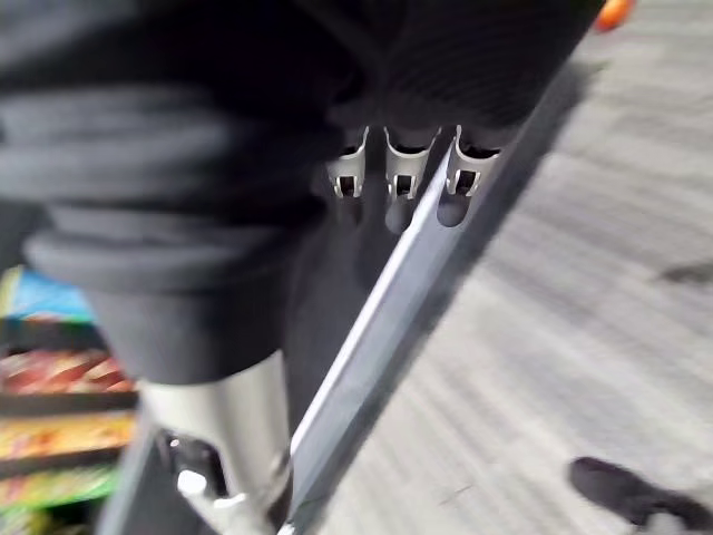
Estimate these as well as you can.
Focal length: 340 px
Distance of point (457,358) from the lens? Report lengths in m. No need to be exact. Around 0.68 metres.
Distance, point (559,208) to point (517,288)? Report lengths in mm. Around 150 millimetres.
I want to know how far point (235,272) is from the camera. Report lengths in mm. Around 64 millimetres.
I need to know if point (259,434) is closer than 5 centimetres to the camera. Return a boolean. False
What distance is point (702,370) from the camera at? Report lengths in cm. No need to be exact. Around 43 centimetres.
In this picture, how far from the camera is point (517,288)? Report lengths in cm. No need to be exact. Around 61 centimetres.
